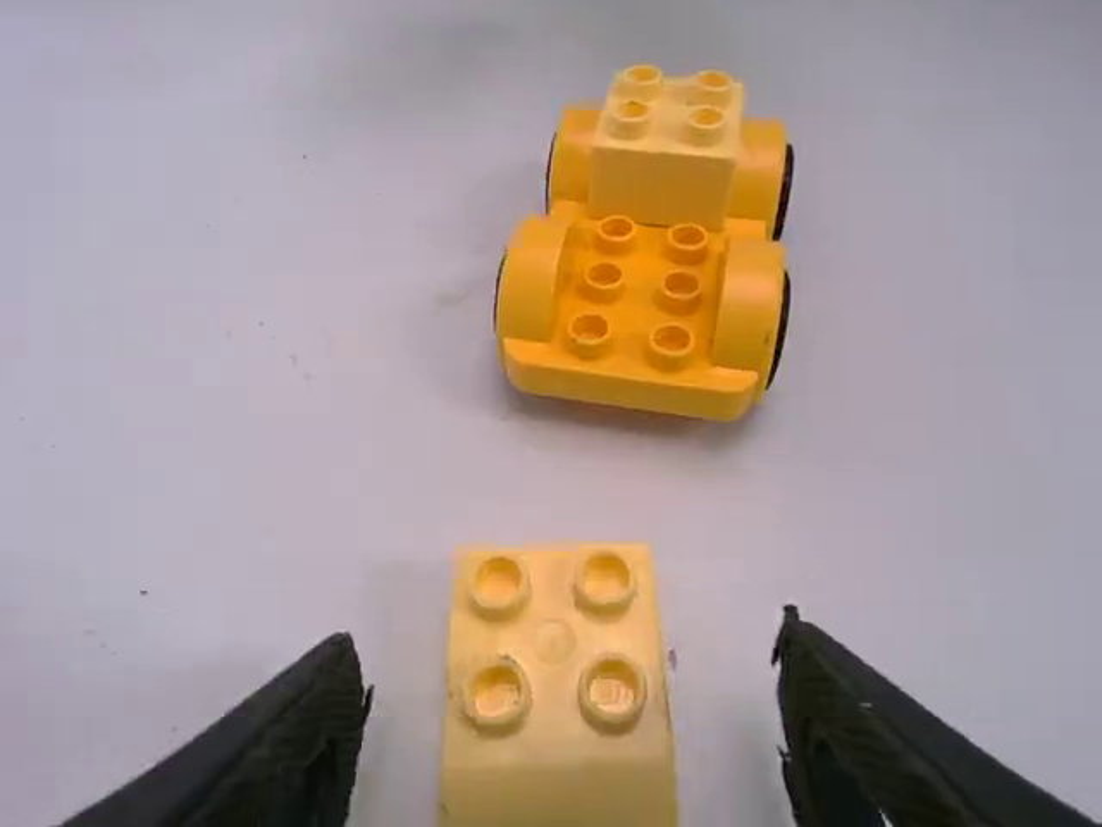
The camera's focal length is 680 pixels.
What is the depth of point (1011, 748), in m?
0.11
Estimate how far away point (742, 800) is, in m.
0.10
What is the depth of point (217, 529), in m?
0.14
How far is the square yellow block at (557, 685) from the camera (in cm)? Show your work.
Real size ≈ 3.2 cm
Edge pixels: (446, 685), (667, 685)
Size in pixels = 667 − 446 = 221 px
Depth = focal length × real size ÷ size in pixels = 680 × 3.2 ÷ 221 = 9.8 cm
